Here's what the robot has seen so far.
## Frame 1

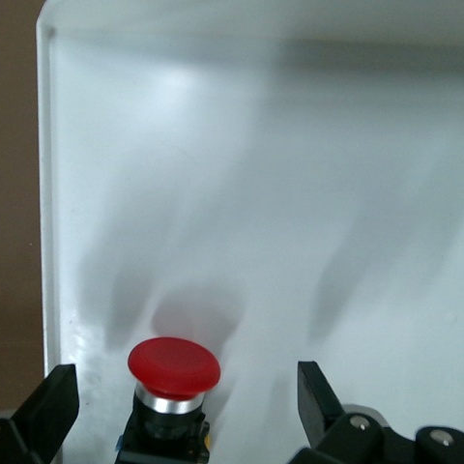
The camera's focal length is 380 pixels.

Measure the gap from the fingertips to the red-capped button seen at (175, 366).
0.040 m
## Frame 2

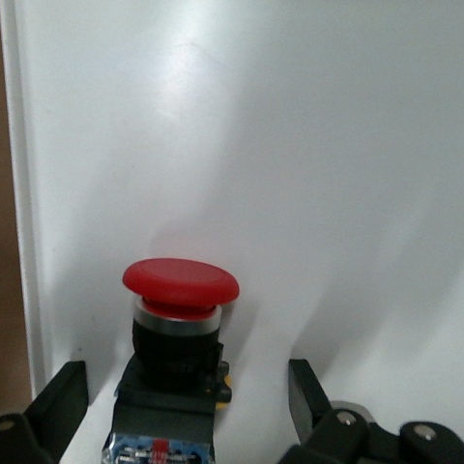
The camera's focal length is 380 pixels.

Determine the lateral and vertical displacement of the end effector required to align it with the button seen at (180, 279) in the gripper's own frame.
Left by 0.001 m, up by 0.047 m
